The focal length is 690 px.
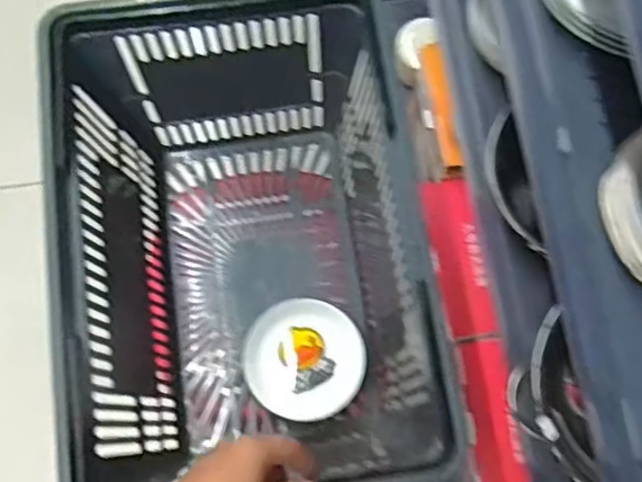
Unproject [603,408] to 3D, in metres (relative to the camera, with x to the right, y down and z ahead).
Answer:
(0.250, 0.148, 0.601)

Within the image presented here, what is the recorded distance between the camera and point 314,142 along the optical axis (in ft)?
2.879

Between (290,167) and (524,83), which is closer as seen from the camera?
(524,83)

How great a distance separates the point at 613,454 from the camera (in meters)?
0.589

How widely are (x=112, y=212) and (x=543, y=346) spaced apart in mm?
491

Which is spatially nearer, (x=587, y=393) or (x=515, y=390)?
(x=587, y=393)

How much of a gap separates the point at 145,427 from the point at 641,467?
457 millimetres

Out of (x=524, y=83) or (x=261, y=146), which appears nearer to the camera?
(x=524, y=83)

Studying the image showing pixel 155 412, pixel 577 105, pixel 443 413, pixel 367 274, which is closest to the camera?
pixel 443 413

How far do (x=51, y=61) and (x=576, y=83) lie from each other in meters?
0.481

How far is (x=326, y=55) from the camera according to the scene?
0.729 meters

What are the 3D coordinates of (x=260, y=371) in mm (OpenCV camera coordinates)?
(-66, 141, 755)

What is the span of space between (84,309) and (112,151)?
201 mm

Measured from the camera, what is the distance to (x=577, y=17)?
2.085ft

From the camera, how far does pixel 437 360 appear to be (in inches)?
22.66

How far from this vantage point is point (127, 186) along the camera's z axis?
789 millimetres

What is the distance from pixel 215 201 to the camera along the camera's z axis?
87.0 cm

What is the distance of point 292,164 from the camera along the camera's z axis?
0.874m

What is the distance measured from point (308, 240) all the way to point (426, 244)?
253 mm

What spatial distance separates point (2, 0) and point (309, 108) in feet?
3.069

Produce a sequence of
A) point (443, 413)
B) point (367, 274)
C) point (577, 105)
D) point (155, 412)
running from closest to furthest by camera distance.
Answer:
point (443, 413)
point (577, 105)
point (155, 412)
point (367, 274)

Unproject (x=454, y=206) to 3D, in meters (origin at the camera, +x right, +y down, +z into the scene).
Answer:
(0.195, -0.050, 0.997)

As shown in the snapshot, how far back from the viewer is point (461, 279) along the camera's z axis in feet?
3.247
